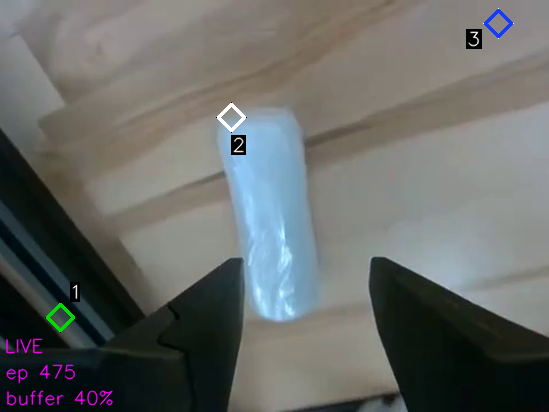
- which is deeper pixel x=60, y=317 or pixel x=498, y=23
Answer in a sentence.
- I'd go with pixel x=60, y=317.
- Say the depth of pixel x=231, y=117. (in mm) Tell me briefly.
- 124 millimeters or so.
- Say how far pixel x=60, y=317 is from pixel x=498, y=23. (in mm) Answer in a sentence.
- I'd say 195 millimeters.
